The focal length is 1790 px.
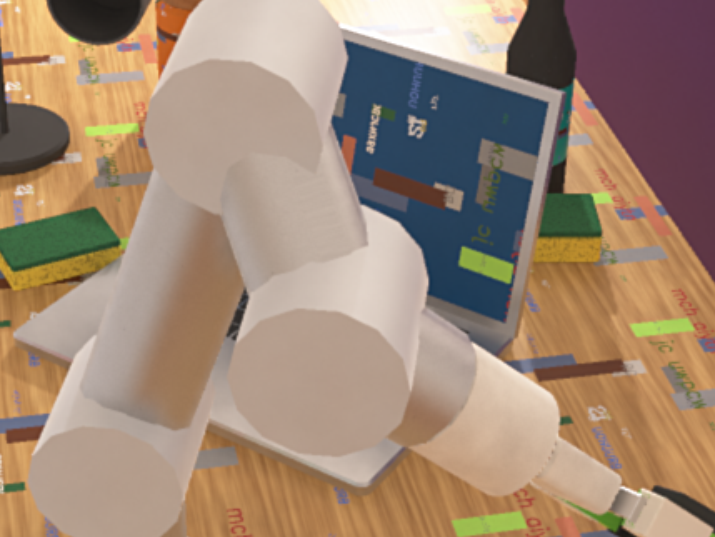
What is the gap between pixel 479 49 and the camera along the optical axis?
184.4 cm

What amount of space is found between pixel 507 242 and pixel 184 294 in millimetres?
471

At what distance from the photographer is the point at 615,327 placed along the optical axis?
4.702 feet

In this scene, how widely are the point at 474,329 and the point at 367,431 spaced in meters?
0.531

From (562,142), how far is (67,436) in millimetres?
684

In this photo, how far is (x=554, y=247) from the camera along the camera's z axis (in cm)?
150.0

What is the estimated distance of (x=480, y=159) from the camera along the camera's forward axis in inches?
54.11

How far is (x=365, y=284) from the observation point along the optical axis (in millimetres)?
873

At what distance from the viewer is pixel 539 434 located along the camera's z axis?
94.8cm

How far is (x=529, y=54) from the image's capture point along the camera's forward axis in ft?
4.956

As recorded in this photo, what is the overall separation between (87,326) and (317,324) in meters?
0.581

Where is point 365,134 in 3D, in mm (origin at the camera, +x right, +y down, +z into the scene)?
(7, -107, 1423)

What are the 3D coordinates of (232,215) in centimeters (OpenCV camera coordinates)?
(-6.3, -2.6, 90.0)

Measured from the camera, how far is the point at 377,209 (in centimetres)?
143.5
